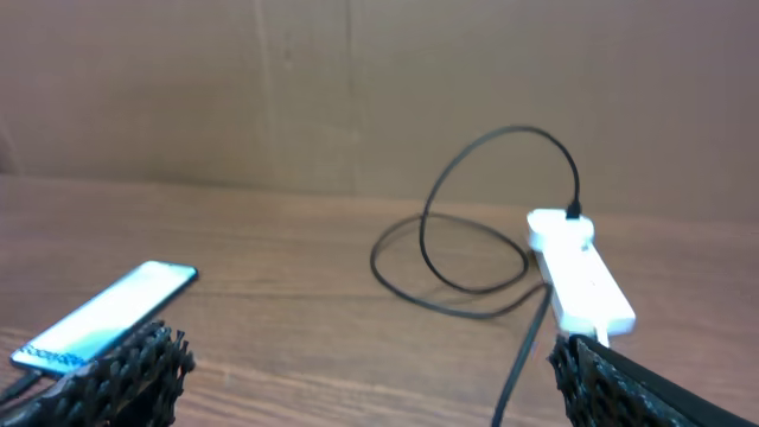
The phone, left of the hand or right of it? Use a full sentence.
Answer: Aligning the TCP with the phone requires a shift to the left.
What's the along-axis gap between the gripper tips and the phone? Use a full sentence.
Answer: The approach-axis offset between the TCP and the phone is 203 mm.
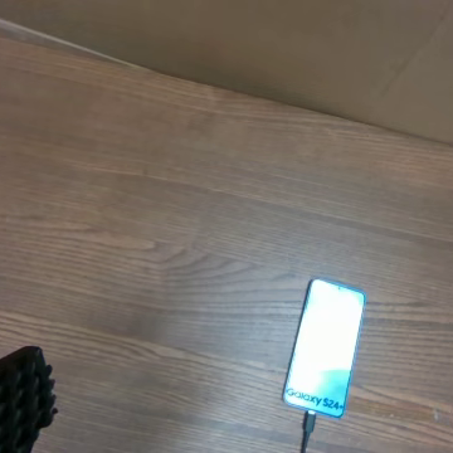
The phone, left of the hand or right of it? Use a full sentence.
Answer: Aligning the TCP with the phone requires a shift to the right.
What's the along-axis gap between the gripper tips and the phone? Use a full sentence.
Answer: The approach-axis offset between the TCP and the phone is 308 mm.
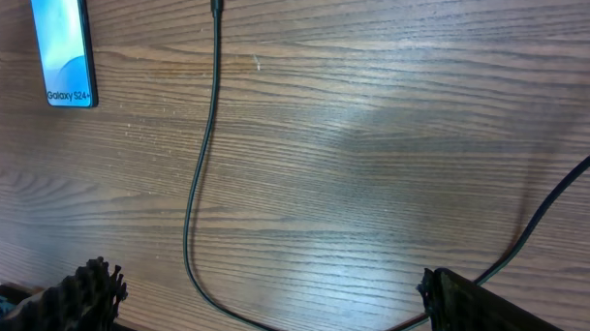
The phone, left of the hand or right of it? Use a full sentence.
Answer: Aligning the TCP with the phone requires a shift to the left.
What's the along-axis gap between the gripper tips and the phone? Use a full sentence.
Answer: The approach-axis offset between the TCP and the phone is 306 mm.
